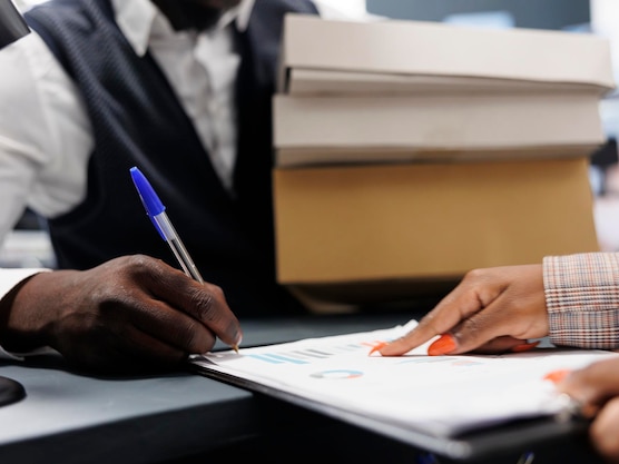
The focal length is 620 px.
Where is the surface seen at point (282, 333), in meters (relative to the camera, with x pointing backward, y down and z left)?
(-0.60, 0.10, 0.03)

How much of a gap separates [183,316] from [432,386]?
0.19 meters

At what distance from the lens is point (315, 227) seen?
748mm

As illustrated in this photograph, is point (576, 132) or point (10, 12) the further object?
point (576, 132)

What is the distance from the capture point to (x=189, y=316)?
0.42 m

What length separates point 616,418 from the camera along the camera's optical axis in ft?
0.85

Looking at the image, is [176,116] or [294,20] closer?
[294,20]

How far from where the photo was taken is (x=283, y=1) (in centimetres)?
100

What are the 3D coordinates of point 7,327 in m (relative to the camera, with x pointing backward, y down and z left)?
(-0.48, 0.07, 0.23)

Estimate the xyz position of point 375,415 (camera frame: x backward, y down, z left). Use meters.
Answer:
(-0.26, 0.08, -0.03)

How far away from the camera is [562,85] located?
0.74 m

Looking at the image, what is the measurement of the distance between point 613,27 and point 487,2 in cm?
71

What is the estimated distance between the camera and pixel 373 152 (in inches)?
29.2

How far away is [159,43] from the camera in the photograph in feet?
2.75

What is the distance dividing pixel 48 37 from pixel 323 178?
39 centimetres

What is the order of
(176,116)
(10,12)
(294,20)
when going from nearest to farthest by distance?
(10,12)
(294,20)
(176,116)

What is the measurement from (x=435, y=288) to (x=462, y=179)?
0.16 meters

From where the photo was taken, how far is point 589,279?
47 cm

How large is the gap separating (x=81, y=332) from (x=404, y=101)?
0.46m

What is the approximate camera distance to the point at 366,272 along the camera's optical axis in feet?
2.48

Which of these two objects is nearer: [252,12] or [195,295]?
[195,295]

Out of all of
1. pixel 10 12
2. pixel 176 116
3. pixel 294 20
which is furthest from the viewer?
pixel 176 116

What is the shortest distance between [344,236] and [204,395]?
43cm
